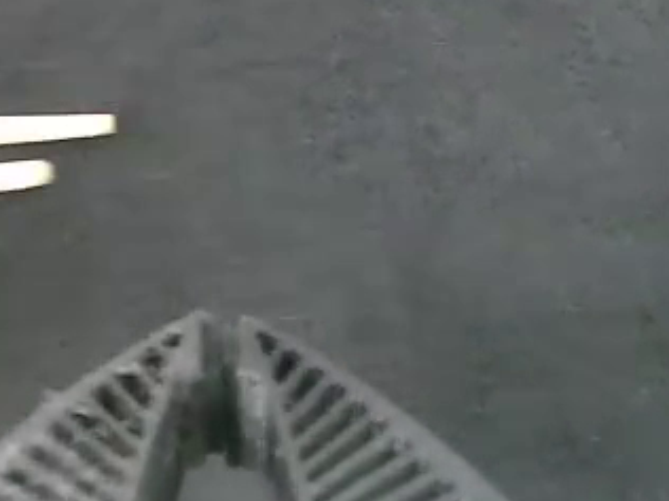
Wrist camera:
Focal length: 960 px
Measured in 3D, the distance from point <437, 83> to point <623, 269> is 6 cm.
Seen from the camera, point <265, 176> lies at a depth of 21 cm.
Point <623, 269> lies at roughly 20 cm from the camera.
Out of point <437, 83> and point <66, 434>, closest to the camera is point <66, 434>.
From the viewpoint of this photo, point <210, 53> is 22 cm away.
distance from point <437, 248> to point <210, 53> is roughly 7 cm
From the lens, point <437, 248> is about 20 cm away.
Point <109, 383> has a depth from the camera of 11 cm.
